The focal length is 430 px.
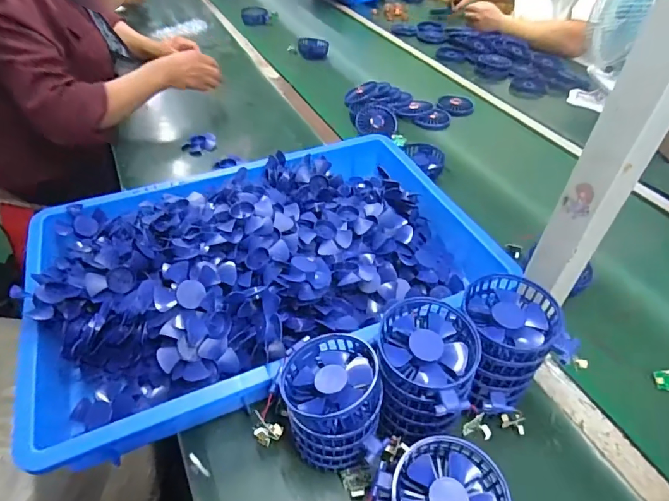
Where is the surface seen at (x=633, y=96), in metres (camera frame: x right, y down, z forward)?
(0.228, -0.118, 0.332)

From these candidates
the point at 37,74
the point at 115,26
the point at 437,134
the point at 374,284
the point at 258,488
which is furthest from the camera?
the point at 115,26

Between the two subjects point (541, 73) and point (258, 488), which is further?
point (541, 73)

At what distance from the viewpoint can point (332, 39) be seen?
121.8 centimetres

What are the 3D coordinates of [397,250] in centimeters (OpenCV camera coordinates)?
(8.3, 0.0, 57.1)

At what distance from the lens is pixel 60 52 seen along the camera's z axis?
0.775 meters

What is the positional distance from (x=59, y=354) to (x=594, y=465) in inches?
23.01

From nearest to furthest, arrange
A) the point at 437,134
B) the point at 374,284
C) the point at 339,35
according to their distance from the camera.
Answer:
1. the point at 374,284
2. the point at 437,134
3. the point at 339,35

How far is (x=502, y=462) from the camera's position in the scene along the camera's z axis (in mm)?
458

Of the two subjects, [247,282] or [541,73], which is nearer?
[247,282]

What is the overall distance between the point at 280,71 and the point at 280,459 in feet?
2.986

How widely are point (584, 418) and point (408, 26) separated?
114.7 centimetres

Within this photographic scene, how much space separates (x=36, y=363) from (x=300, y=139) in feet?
1.951

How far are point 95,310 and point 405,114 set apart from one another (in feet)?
2.343

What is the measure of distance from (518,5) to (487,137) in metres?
0.723

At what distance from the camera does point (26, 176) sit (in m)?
1.075

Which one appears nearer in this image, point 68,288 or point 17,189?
point 68,288

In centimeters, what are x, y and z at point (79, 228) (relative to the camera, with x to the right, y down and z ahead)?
(-34.6, -3.0, 57.2)

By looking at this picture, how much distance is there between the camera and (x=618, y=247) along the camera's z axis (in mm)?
729

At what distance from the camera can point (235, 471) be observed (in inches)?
17.47

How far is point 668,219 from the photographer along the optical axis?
72.1 centimetres

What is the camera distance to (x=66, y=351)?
0.472 metres

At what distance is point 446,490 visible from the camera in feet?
1.150
